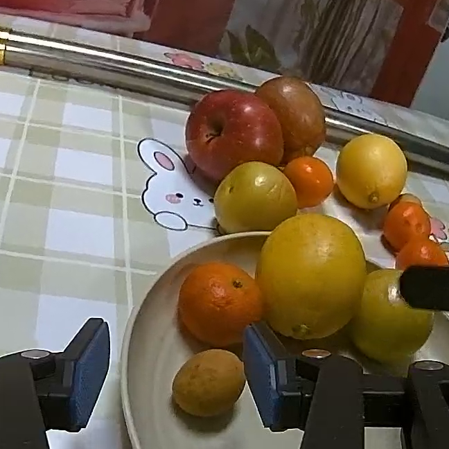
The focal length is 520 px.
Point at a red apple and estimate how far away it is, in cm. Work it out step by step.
Location: (231, 127)
Opposite edges: (186, 145), (278, 119)
Span in pixels = √((278 − 186)² + (145 − 119)²) = 96 px
Physical span ≈ 6.1 cm
Depth = focal length × physical span / span in pixels = 520 × 6.1 / 96 = 33.0 cm
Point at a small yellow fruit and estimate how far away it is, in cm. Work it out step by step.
Location: (253, 199)
Opposite edges: (214, 199), (296, 194)
Span in pixels = √((296 − 214)² + (199 − 194)²) = 82 px
Physical span ≈ 4.7 cm
Depth = focal length × physical span / span in pixels = 520 × 4.7 / 82 = 29.8 cm
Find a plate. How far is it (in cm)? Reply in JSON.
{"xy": [173, 443], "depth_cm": 18.2}
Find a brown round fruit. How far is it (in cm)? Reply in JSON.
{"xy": [300, 114], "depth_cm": 35.3}
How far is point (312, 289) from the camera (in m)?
0.218
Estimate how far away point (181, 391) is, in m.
0.188
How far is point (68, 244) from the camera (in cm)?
26.0
